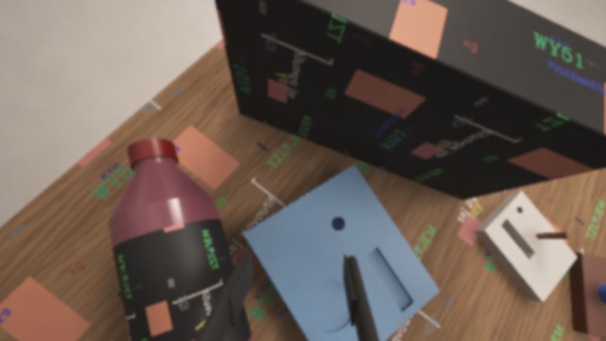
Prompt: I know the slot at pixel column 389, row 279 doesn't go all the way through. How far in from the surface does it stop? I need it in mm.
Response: 5 mm

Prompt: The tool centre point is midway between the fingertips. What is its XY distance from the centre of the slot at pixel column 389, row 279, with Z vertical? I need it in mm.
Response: 81 mm

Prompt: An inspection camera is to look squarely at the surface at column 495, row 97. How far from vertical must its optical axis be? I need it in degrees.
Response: 90°

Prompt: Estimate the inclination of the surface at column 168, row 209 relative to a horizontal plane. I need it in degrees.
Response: 19°

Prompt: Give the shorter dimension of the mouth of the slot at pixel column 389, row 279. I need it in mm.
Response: 13 mm

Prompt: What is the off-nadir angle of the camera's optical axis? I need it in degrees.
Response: 18°

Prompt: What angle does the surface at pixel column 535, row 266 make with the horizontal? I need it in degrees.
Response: 1°

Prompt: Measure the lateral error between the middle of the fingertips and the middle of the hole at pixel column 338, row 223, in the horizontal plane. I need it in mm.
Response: 48 mm

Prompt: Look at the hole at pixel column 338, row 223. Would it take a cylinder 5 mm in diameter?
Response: yes

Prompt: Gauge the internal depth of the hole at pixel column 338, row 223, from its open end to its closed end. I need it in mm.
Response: 14 mm

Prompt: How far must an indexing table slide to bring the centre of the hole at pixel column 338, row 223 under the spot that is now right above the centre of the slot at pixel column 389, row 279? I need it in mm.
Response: 60 mm

